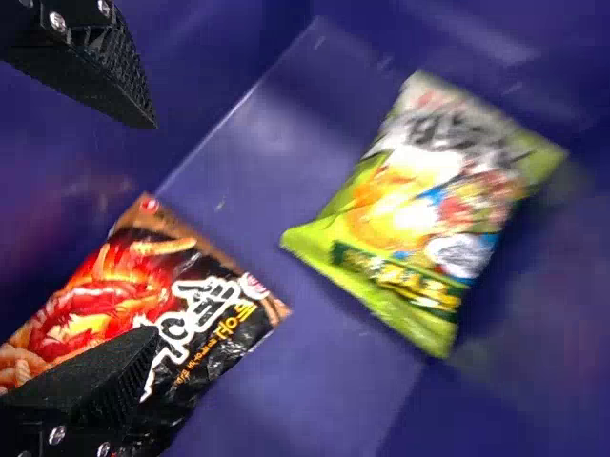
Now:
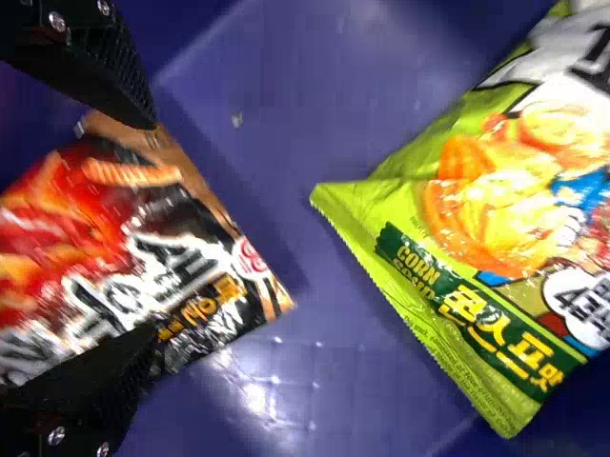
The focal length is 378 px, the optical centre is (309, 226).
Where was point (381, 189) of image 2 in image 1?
[325, 223]
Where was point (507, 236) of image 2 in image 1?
[401, 229]
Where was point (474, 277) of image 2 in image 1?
[389, 256]
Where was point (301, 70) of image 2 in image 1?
[255, 168]
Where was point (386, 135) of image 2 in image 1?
[317, 196]
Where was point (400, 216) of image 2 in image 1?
[340, 234]
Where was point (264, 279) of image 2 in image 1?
[265, 297]
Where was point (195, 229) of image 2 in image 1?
[215, 273]
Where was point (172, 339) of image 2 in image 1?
[210, 352]
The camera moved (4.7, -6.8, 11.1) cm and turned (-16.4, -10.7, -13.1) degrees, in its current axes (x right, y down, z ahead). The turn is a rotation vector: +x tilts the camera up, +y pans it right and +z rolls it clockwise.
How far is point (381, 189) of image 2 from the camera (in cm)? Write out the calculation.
In image 1: (325, 223)
Lens distortion: small
With the camera's turn undone = (325, 223) rotated by (16.4, 10.7, 13.1) degrees = (413, 123)
Disparity in y = 123 − 189 = -66 px
Pixels from centre = 123 − 226 = -103 px
Depth = (focal length × move down − pixels from centre × move ahead) ÷ disparity = (378 × (-6.8) − (-103) × 11.1) ÷ (-66) = (-2570.4 − (-1143.3)) ÷ (-66) = -1427.1 ÷ (-66) = 21.6 cm
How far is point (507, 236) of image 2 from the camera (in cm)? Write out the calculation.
In image 1: (401, 229)
Lens distortion: small
With the camera's turn undone = (401, 229) rotated by (16.4, 10.7, 13.1) degrees = (494, 147)
Disparity in y = 147 − 236 = -89 px
Pixels from centre = 147 − 226 = -79 px
Depth = (focal length × move down − pixels from centre × move ahead) ÷ disparity = (378 × (-6.8) − (-79) × 11.1) ÷ (-89) = (-2570.4 − (-876.9)) ÷ (-89) = -1693.5 ÷ (-89) = 19.0 cm
